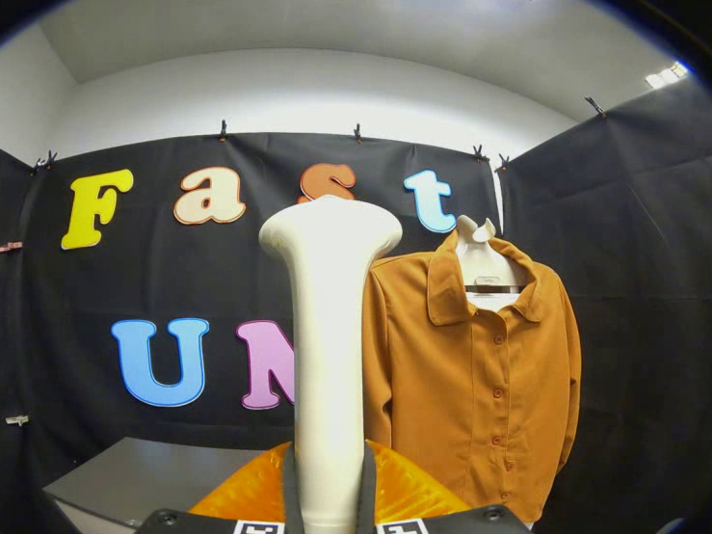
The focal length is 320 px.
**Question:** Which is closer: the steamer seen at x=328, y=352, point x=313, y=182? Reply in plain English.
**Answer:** Depth-wise, of the steamer seen at x=328, y=352 and point x=313, y=182, the nearer is the steamer seen at x=328, y=352.

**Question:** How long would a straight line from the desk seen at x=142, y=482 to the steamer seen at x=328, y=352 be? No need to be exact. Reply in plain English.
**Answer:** Taking depth into account, the desk seen at x=142, y=482 and the steamer seen at x=328, y=352 are 511 mm apart.

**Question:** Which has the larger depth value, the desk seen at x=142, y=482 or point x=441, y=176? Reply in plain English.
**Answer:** Between the desk seen at x=142, y=482 and point x=441, y=176, the greater distance from the camera belongs to point x=441, y=176.

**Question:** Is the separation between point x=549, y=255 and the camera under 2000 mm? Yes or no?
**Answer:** yes

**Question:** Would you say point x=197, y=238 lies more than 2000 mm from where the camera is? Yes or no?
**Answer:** no

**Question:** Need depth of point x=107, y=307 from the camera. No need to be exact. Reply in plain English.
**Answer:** Point x=107, y=307 has a depth from the camera of 738 mm.

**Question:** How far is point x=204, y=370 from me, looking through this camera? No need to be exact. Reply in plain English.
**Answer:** Point x=204, y=370 is at a depth of 801 mm.

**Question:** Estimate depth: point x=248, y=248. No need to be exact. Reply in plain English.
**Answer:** From where the picture was taken, point x=248, y=248 is about 934 mm away.

